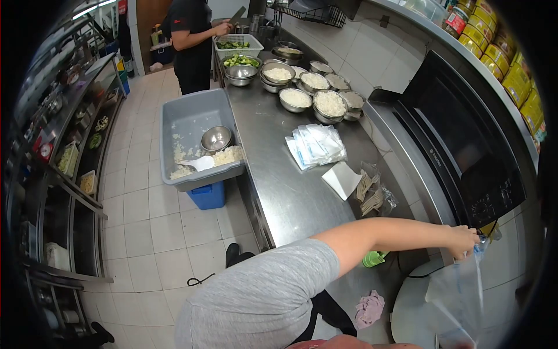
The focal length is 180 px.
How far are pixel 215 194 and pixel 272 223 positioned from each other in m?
0.670

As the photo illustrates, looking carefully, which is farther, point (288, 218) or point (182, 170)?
point (182, 170)

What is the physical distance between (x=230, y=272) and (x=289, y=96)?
2.666 ft

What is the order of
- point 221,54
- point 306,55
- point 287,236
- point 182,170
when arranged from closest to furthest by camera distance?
1. point 287,236
2. point 182,170
3. point 221,54
4. point 306,55

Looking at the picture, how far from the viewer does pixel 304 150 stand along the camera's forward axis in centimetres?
67.4

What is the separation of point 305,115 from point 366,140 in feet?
1.238

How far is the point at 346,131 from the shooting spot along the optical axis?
93.4 cm

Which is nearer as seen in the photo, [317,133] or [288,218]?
[288,218]

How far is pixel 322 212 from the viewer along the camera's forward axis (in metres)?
0.608

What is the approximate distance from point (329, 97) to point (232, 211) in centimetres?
103.4

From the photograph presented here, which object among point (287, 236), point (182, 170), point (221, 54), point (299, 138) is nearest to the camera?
point (287, 236)

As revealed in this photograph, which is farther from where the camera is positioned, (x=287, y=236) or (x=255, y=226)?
(x=255, y=226)

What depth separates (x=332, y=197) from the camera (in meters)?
0.646

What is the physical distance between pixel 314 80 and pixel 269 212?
0.707m

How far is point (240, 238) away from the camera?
1.234m

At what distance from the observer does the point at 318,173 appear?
0.691 meters

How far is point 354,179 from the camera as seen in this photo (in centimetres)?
69.6

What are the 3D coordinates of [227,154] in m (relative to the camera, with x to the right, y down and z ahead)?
(-0.249, -0.132, 0.835)

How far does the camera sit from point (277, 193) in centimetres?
60.8

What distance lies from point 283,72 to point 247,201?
0.861 meters

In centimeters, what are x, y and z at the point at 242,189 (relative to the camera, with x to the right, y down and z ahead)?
(-27.1, 5.6, 130.6)

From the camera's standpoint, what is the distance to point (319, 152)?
0.674 m

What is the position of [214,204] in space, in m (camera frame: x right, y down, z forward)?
(-0.470, 0.166, 1.225)
